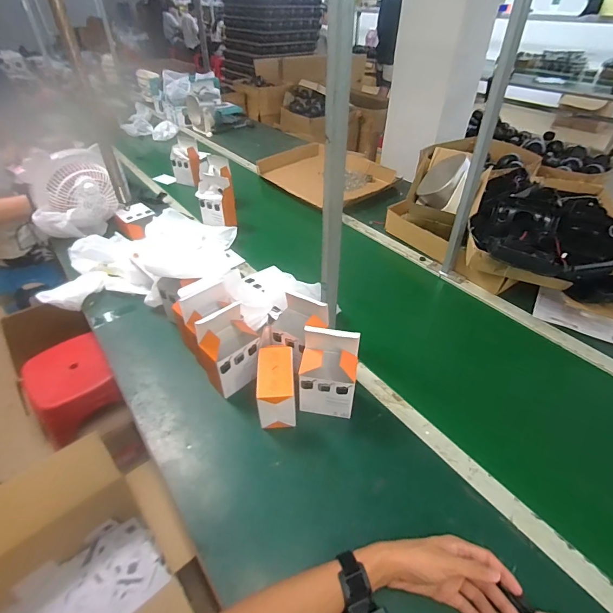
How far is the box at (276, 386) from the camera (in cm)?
65.9
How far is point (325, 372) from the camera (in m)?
0.609
